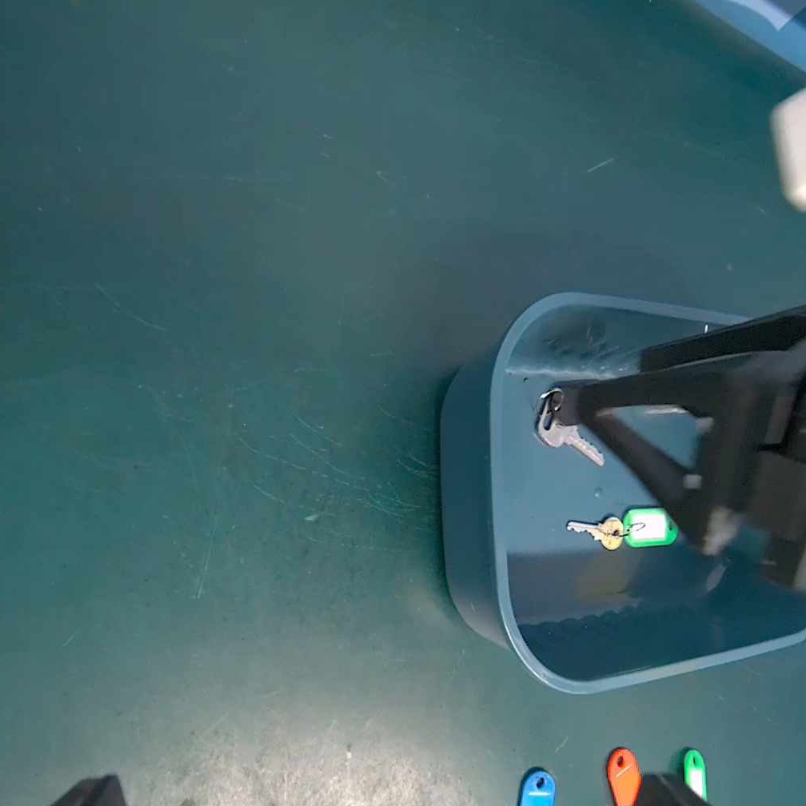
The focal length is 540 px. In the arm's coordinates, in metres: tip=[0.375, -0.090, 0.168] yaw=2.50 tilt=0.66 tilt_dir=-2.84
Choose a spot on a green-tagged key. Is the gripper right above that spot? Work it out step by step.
Green-tagged key: at (646, 528)
Spot straight below the gripper: (237, 606)
Error right in the picture ≈ 0.245 m
Error up in the picture ≈ 0.026 m
Picture right, in the arm's axes = (cos(yaw), sin(yaw)) = (cos(2.50), sin(2.50)) = (-0.801, 0.598)
Picture up, in the arm's axes = (-sin(yaw), cos(yaw)) = (-0.598, -0.801)
Move = error right × picture right + error up × picture up = 0.245 × (-0.801, 0.598) + 0.026 × (-0.598, -0.801) = (-0.212, 0.126) m
Goal = tip + move = (0.375, -0.090) + (-0.212, 0.126) = (0.163, 0.036) m
Distance to move = √((-0.212)² + 0.126²) = 0.247 m
Lined up (within 0.02 m)? 0.247 ≥ 0.02, so no
